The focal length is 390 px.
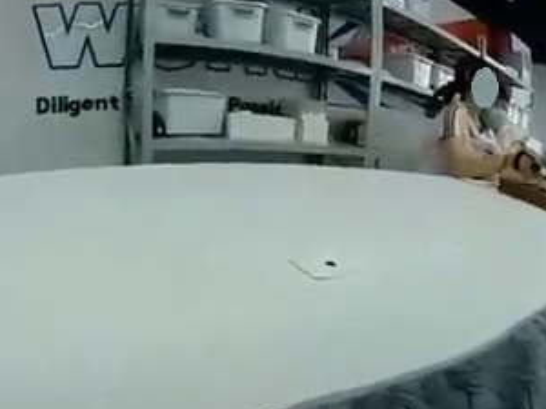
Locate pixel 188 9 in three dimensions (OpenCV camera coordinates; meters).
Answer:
(-0.404, -1.113, 1.944)

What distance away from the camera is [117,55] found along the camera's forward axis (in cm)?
221.0

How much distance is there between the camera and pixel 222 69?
2.612 m

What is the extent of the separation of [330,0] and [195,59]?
1.164 m

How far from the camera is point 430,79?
9.682ft

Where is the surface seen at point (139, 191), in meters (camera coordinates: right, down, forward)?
(-0.200, -0.022, 0.559)

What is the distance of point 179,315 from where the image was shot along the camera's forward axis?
0.229m

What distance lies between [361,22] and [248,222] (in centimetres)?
322.6

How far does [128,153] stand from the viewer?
234.8 cm

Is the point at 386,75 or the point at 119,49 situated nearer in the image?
the point at 119,49

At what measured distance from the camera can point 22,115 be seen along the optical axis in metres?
1.970

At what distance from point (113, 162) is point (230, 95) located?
3.121 ft

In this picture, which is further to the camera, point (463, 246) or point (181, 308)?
point (463, 246)

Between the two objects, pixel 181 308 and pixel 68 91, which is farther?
pixel 68 91

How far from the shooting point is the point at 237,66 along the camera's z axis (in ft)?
8.738

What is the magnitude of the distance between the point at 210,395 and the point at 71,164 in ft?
7.903

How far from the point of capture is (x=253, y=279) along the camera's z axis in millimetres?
298
